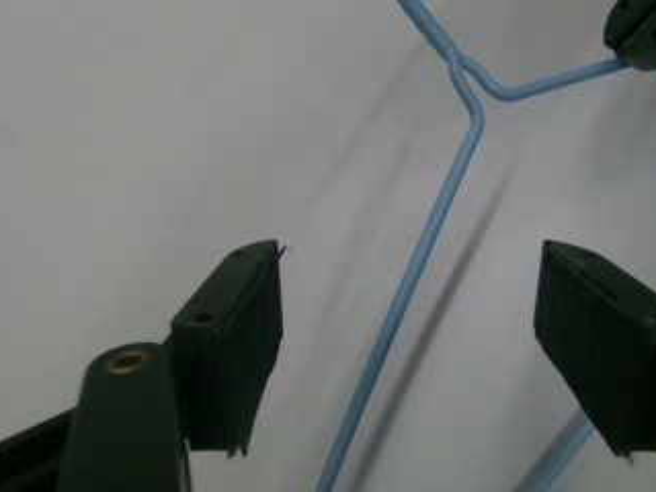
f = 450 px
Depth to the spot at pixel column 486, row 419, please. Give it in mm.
about 147 mm
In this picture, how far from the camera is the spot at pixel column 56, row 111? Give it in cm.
about 23.6 cm
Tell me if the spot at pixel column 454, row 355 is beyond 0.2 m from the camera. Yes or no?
no
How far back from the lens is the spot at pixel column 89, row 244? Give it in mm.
about 201 mm
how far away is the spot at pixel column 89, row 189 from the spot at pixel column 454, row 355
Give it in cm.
about 17.7 cm
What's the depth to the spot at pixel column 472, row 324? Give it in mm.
about 160 mm
